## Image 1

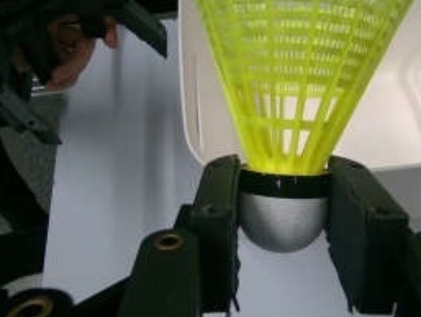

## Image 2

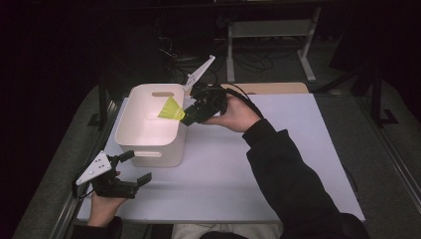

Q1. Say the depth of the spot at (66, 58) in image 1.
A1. Roughly 0.315 m

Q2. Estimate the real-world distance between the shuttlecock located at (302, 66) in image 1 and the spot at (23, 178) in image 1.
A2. Roughly 1.211 m

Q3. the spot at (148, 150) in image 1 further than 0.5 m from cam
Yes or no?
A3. No

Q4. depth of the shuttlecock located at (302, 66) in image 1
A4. Roughly 0.079 m

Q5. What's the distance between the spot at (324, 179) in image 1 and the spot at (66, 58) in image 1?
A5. Roughly 0.287 m

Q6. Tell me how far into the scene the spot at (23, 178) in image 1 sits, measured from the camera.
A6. Roughly 1.137 m

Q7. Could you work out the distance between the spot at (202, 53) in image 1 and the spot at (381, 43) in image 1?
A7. Roughly 0.229 m

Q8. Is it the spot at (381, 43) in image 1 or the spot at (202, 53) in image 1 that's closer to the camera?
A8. The spot at (381, 43) in image 1

